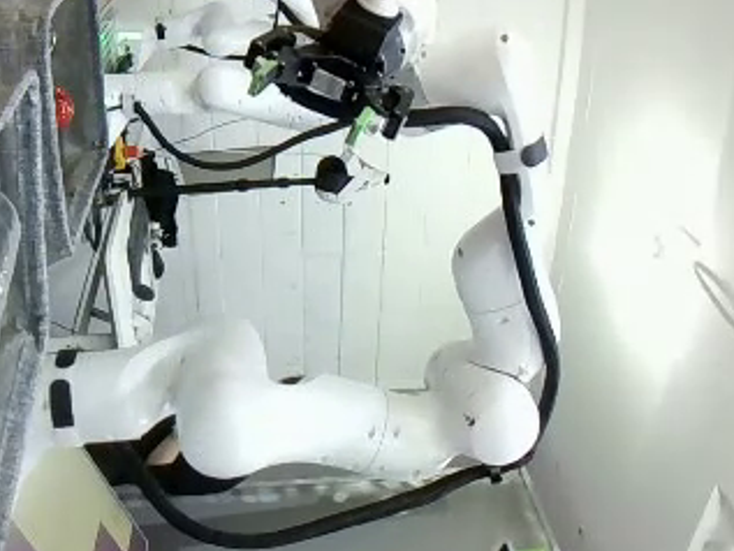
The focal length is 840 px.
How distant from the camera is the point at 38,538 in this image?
39.62 inches

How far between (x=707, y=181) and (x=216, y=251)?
1934 mm

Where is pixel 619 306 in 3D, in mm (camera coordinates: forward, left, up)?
(3101, -960, -102)

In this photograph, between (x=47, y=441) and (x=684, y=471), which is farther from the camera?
(x=684, y=471)

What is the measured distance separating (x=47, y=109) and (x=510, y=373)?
1.942ft

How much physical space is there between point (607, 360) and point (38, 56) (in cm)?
289.3

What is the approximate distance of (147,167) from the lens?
245.9 centimetres

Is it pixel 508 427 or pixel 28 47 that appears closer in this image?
pixel 28 47

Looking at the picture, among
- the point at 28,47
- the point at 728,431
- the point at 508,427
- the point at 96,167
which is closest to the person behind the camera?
the point at 28,47

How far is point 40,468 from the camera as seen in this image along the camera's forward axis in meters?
1.059

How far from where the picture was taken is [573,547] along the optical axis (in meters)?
3.440

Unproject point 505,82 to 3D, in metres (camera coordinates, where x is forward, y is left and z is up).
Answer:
(0.805, -0.138, 0.189)

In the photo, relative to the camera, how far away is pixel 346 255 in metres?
3.526

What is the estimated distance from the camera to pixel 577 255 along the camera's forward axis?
135.20 inches

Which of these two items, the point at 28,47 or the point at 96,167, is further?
the point at 96,167

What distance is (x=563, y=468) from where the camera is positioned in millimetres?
3569

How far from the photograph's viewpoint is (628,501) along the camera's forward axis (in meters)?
3.000

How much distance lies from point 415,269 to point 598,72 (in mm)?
1131

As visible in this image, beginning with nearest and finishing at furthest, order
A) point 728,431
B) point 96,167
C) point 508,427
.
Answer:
point 96,167
point 508,427
point 728,431

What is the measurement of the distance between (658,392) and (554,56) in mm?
1389

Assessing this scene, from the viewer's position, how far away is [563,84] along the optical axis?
335.5cm

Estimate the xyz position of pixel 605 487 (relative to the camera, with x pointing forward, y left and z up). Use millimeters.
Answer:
(3185, -965, -813)

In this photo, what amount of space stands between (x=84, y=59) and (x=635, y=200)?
244.0 centimetres
